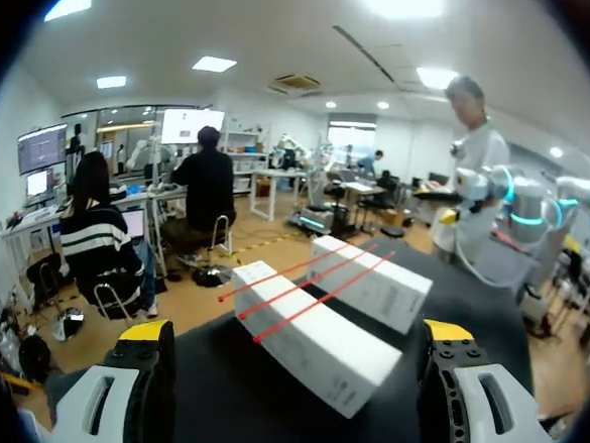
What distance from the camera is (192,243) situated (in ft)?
4.816

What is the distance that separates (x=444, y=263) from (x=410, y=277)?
18.67 inches

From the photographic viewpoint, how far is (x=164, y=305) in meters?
1.295

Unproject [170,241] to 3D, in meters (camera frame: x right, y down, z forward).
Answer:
(-1.026, 0.156, 1.552)

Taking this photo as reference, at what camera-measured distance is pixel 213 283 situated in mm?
1644

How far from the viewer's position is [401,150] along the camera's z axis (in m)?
4.596

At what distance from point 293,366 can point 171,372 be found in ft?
0.790

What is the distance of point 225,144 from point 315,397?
4.553 m

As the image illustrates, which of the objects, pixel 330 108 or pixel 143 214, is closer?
pixel 143 214

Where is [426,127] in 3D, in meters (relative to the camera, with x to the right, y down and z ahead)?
(3.047, -2.248, 3.982)

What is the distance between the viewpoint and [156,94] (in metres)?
3.612

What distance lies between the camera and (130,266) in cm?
66.1

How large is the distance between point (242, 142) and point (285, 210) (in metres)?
2.007

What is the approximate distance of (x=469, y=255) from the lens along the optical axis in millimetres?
692

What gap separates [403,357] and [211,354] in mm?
337

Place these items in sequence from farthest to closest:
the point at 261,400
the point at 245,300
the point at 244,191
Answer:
the point at 244,191 > the point at 245,300 > the point at 261,400

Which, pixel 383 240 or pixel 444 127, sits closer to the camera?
pixel 383 240

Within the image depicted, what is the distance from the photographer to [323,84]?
3567 millimetres

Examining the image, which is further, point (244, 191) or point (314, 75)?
point (244, 191)

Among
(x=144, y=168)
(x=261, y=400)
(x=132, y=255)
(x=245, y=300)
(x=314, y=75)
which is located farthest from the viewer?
(x=314, y=75)

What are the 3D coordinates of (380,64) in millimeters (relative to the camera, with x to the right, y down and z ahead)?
(1192, -2257, 2244)

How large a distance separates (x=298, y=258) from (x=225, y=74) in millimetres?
3570

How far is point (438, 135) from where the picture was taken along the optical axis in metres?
3.815
